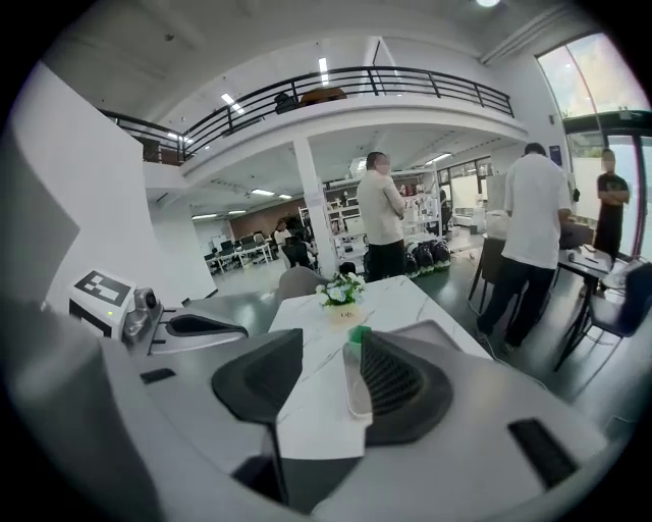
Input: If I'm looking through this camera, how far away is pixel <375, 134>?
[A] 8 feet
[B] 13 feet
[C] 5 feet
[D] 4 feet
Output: A
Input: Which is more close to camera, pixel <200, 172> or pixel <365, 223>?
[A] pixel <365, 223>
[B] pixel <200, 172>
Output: A
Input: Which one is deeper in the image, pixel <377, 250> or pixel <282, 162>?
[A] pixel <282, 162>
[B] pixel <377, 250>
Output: A
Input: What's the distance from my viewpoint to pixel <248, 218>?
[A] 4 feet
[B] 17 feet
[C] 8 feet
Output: B
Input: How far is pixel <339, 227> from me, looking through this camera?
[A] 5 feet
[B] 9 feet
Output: B
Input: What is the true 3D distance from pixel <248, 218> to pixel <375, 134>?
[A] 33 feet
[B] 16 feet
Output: B
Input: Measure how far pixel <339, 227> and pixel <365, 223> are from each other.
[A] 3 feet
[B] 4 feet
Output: B
